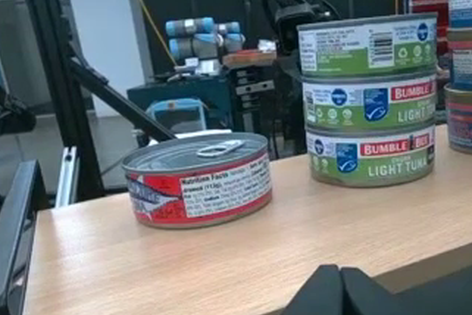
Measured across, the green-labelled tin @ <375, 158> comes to 1.2 inches.
